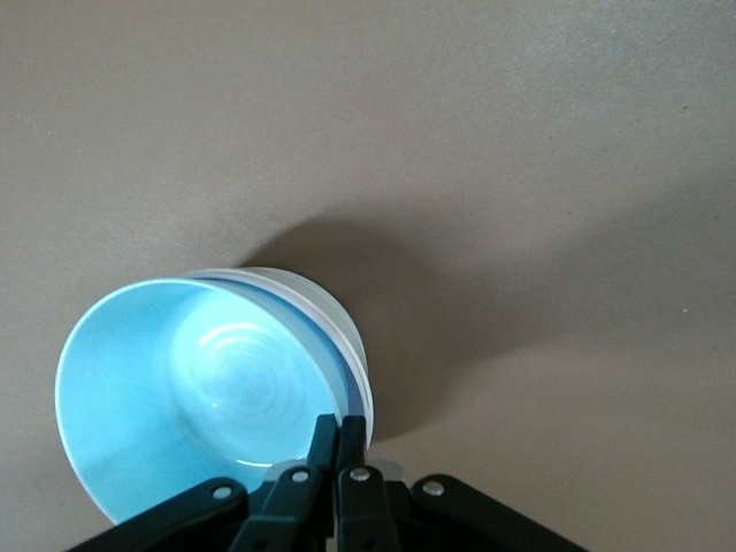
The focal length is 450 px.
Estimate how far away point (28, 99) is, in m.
0.212
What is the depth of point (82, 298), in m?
0.239
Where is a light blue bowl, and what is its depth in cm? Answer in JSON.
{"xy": [192, 382], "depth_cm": 20.2}
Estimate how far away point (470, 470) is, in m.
0.226
